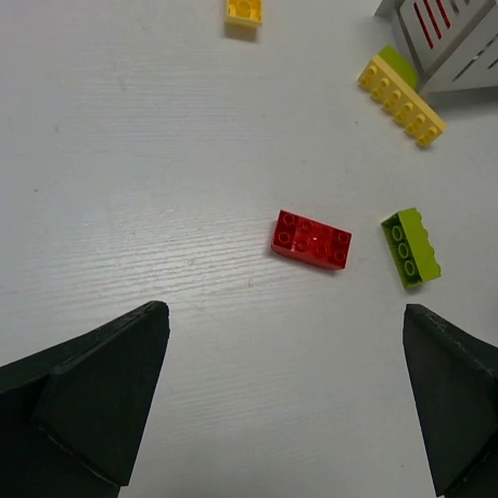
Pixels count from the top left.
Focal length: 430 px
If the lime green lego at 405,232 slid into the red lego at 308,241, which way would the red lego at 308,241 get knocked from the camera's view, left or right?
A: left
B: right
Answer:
A
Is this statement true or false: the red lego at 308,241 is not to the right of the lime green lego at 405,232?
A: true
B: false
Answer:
A
